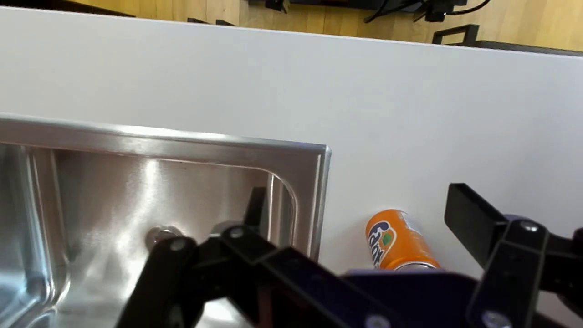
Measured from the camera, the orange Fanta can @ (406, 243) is 31.6 cm away.
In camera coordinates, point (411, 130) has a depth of 36.3 cm.
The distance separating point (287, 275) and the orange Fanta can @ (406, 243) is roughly 25.6 cm.
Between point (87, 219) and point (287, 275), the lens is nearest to point (287, 275).
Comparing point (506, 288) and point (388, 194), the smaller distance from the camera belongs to point (506, 288).
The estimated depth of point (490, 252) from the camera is 12.7 cm.
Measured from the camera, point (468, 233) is 14.1 cm away.
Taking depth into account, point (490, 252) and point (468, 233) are 1.5 cm apart.
